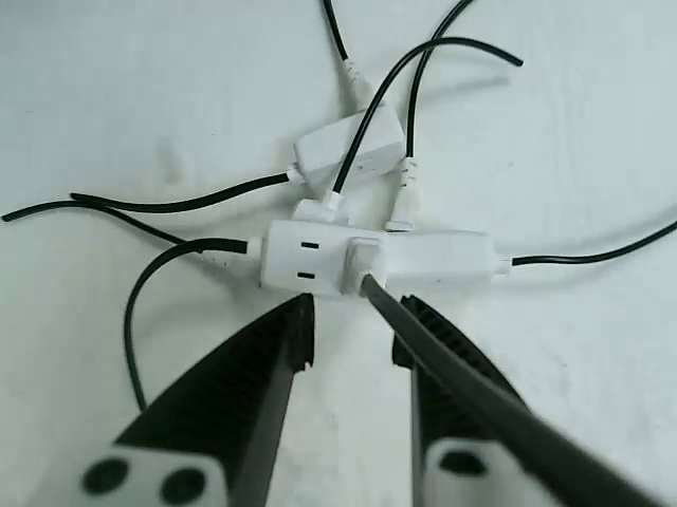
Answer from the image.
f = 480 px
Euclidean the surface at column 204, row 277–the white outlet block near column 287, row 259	7 centimetres.
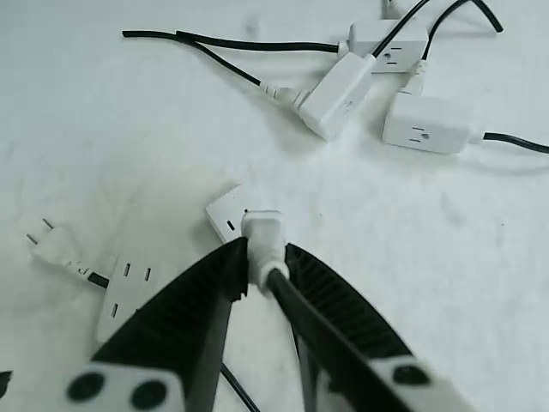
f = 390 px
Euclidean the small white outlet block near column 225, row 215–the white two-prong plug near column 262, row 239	10 centimetres.
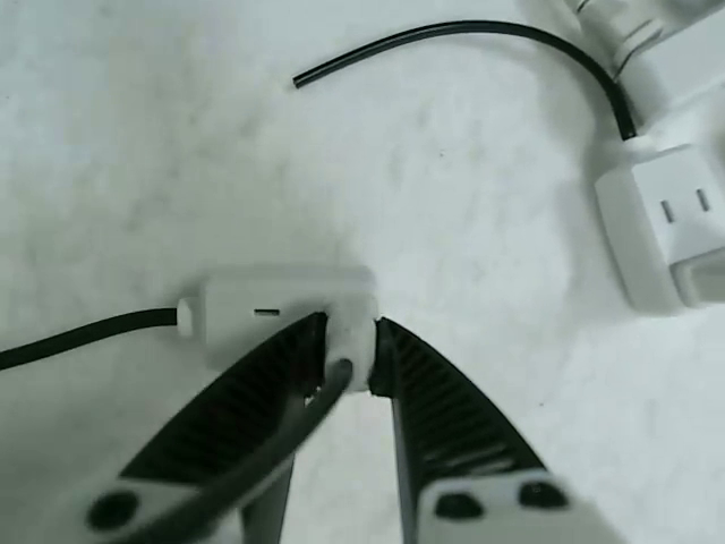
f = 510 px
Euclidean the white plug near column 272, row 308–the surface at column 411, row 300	4 centimetres.
